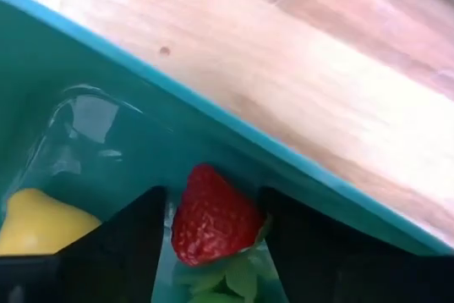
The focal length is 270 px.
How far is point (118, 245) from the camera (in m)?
0.063
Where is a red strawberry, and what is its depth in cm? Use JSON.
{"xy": [217, 218], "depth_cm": 8.8}
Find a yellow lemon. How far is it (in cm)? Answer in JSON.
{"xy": [45, 223], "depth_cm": 8.4}
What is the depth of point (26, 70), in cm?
8.3
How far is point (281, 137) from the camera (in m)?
0.104
